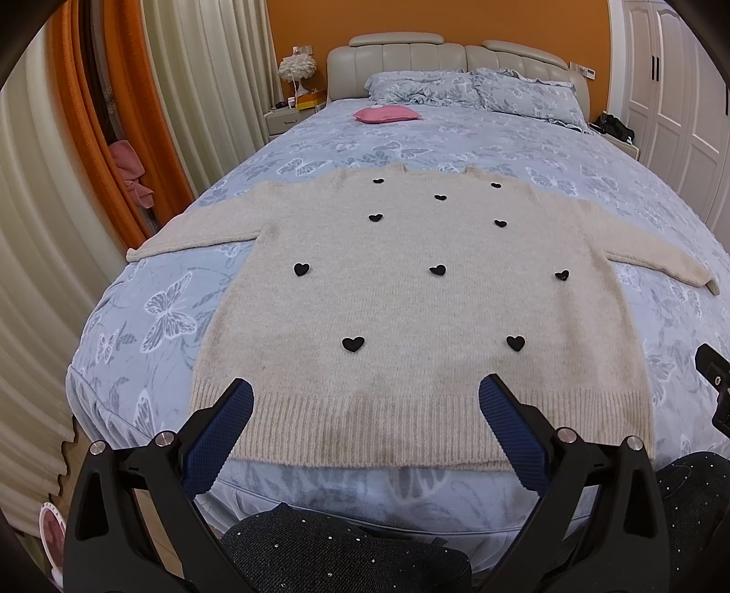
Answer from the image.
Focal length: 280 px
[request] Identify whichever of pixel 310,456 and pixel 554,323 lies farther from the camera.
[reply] pixel 554,323
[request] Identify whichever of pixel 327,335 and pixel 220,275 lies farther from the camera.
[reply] pixel 220,275
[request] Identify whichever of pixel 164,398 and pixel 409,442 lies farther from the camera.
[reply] pixel 164,398
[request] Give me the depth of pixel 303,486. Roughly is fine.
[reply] around 17 cm
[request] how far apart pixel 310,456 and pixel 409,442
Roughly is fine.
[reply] around 7 cm
